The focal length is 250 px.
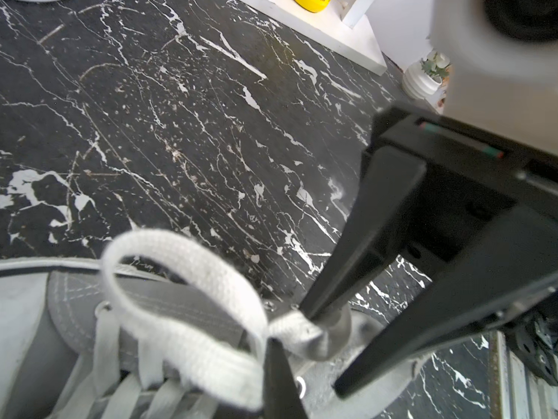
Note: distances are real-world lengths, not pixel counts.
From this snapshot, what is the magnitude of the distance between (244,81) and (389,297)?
245mm

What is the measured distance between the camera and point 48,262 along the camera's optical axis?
0.116 m

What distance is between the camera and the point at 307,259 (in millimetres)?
211

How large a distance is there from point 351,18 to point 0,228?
49.7 centimetres

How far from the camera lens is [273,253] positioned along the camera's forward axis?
0.644 ft

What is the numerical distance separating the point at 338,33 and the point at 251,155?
29.2 cm

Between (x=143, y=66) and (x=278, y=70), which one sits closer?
(x=143, y=66)

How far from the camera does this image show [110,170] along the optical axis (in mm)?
156

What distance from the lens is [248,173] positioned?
0.700ft

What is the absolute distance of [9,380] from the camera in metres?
0.087

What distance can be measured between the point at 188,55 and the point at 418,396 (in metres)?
0.345

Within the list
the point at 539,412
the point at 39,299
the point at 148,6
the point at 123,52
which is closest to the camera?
the point at 39,299

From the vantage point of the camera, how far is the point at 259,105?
25.4 cm

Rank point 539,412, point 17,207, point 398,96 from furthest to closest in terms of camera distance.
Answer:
point 398,96 → point 539,412 → point 17,207

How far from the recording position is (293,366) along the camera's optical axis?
0.113m

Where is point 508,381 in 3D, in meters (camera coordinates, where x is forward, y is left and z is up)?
(0.288, -0.239, -0.167)

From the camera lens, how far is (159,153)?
0.583ft

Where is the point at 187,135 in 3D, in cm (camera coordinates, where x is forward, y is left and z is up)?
(19.6, 7.5, 5.6)

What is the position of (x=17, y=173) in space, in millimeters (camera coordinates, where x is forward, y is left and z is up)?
(129, 147, 19)

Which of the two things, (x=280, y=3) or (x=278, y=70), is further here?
(x=280, y=3)

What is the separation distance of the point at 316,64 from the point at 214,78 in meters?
0.174

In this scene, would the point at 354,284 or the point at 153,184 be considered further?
the point at 153,184

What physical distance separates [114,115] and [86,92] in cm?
2.4
